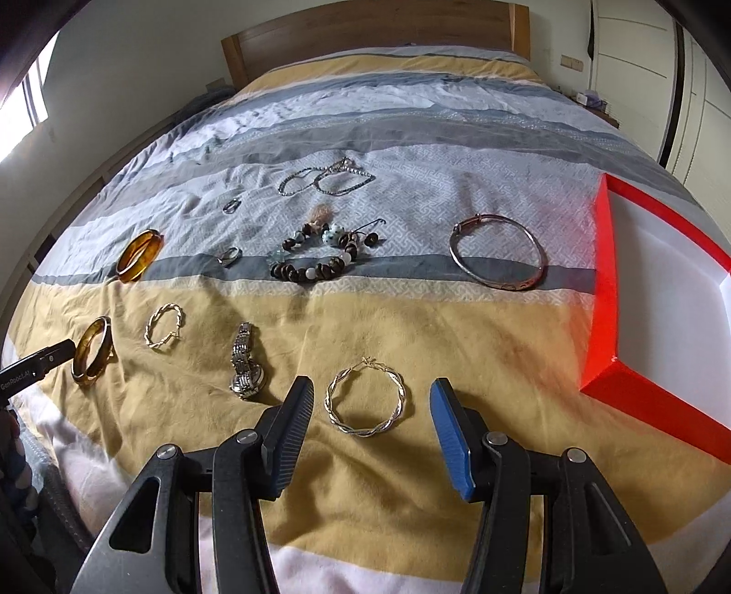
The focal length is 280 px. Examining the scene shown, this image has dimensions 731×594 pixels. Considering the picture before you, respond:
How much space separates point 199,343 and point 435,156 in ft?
0.908

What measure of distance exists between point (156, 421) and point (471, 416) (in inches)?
6.68

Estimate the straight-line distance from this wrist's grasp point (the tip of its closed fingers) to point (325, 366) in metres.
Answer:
0.031

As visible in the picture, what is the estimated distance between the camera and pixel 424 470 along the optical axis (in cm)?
10.7

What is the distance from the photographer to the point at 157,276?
209mm

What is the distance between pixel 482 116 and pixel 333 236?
0.385 metres

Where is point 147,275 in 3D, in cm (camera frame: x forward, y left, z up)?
(21.4, 22.5, 3.5)

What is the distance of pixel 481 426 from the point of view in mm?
82

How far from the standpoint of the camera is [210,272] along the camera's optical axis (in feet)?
0.656

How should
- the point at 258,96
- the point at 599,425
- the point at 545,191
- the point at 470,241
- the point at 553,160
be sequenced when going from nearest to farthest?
1. the point at 599,425
2. the point at 470,241
3. the point at 545,191
4. the point at 553,160
5. the point at 258,96

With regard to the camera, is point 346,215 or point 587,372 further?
point 346,215

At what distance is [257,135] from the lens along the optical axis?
429 mm

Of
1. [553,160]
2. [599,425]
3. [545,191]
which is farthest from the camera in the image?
[553,160]

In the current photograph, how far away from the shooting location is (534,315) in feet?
0.473

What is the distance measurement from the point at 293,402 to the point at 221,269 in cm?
15.7

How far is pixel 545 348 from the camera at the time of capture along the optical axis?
13.2cm

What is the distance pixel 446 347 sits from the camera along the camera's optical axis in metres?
0.140

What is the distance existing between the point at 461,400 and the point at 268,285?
14.4cm

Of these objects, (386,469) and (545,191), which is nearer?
(386,469)

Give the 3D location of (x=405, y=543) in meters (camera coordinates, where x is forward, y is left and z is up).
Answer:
(0.088, -0.014, -0.098)

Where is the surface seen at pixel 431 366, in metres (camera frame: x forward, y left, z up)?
(0.135, -0.029, -0.027)

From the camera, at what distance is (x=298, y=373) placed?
5.71 inches

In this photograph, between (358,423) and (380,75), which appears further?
(380,75)

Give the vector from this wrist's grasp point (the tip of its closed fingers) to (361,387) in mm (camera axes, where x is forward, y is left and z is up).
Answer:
(6, 6, -1)

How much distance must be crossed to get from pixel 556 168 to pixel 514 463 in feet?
1.009

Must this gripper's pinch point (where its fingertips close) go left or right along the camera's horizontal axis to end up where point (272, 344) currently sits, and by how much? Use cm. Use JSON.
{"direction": "left", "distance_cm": 6.1}

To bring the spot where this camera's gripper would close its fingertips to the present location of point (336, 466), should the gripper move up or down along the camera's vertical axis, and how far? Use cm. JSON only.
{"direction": "down", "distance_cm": 3.3}
